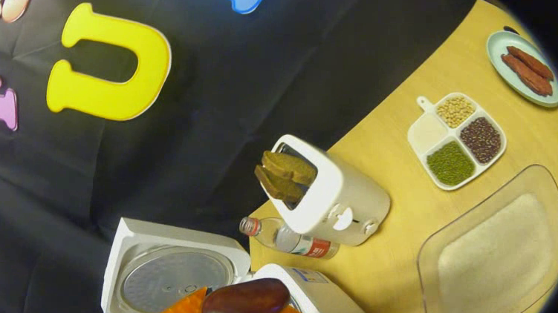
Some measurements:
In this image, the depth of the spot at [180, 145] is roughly 57.3 centimeters.
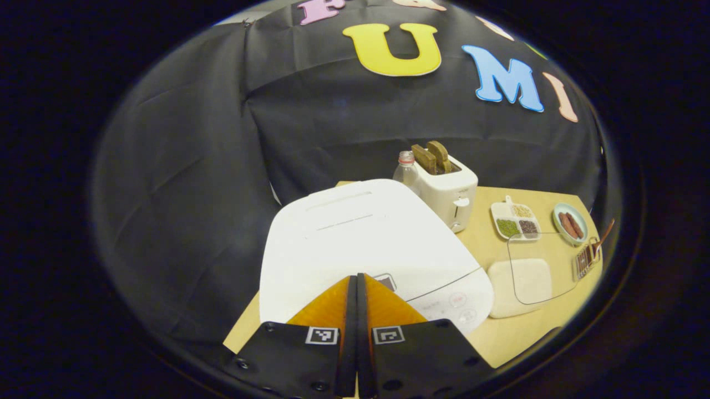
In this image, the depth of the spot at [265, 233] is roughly 77.8 centimeters.
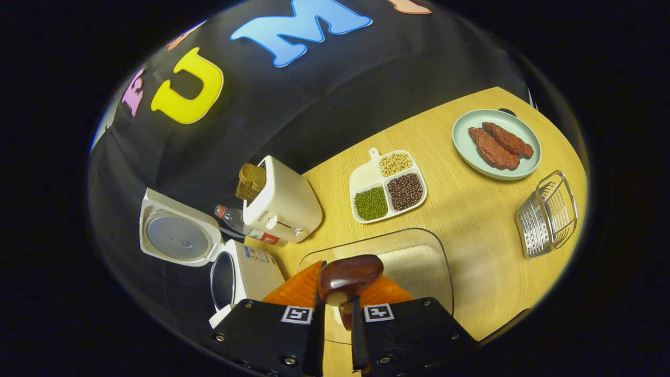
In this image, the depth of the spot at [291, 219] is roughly 33.9 centimeters.
